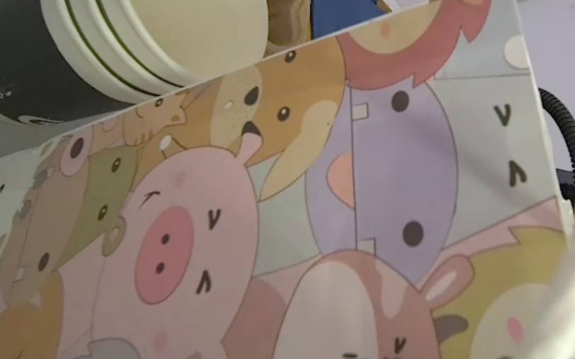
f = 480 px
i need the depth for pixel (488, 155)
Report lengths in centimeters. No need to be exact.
Around 10 cm.
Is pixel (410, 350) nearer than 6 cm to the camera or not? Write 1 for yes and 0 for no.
0
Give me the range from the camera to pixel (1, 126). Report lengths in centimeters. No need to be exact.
It's 30 cm away.
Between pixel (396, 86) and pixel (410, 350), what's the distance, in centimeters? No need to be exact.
Around 6 cm.
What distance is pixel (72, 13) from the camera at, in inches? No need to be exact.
Roughly 8 in.
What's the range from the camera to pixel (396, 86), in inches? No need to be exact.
About 5 in from the camera.
